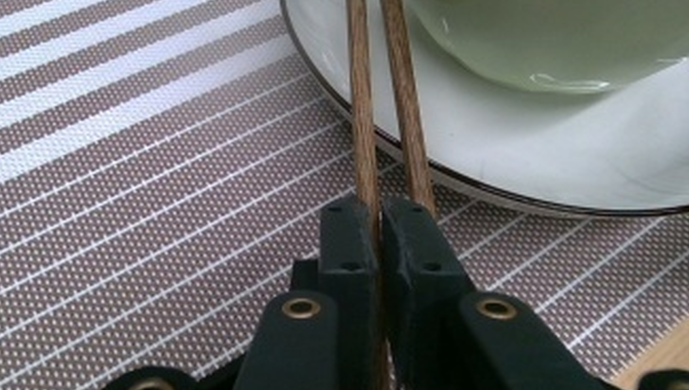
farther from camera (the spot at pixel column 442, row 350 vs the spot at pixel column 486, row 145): spot at pixel column 486, row 145
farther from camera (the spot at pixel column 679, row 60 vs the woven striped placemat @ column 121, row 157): woven striped placemat @ column 121, row 157
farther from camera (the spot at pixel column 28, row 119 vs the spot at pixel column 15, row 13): spot at pixel column 15, row 13
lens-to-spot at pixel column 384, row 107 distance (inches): 6.3
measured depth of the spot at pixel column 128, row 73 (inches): 6.8
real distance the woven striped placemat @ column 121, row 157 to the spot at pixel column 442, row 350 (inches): 5.0
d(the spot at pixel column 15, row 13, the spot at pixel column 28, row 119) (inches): 2.3
